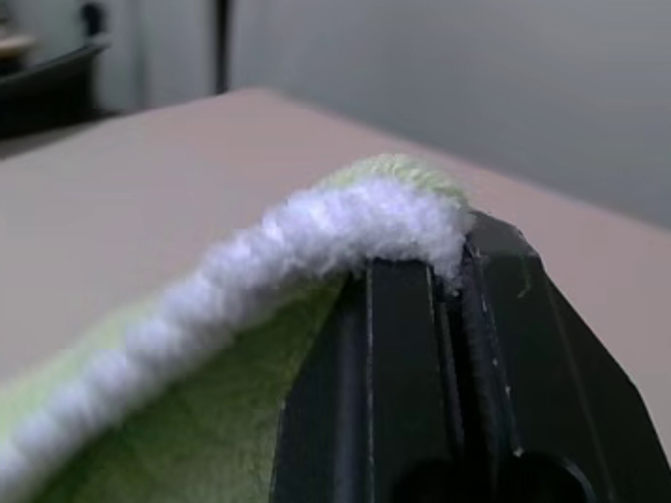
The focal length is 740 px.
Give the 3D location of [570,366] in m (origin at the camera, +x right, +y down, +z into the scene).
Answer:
(0.021, 0.010, 0.067)

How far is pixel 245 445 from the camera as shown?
0.098 metres

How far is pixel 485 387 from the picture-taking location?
0.066 m

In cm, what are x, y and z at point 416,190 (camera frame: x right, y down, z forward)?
(0.9, -0.7, 8.2)

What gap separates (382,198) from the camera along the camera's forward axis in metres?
0.080

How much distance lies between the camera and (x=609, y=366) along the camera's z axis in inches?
2.70

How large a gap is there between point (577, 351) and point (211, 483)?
0.056 meters

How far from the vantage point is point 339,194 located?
3.22 inches

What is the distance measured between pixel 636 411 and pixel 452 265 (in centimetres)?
2.2

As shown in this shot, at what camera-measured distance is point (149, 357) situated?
8.6 cm

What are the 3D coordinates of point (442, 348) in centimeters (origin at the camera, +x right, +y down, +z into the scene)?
(1.0, 0.9, 7.0)

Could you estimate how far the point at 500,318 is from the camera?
0.069 m

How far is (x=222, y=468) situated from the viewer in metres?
0.100

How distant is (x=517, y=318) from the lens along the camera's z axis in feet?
0.228
